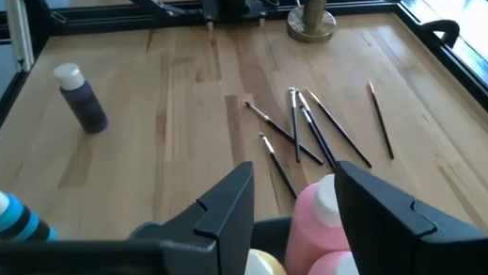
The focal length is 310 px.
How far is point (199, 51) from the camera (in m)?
0.560
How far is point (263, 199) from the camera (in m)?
0.364
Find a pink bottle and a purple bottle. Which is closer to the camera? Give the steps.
Pink bottle: pixel (316, 237), depth ~ 19.3 cm
Purple bottle: pixel (75, 89), depth ~ 37.1 cm
Depths: 19.3 < 37.1
Closer: pink bottle
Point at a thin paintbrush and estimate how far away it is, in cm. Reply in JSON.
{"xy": [320, 105], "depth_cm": 47.3}
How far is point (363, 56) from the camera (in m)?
0.566
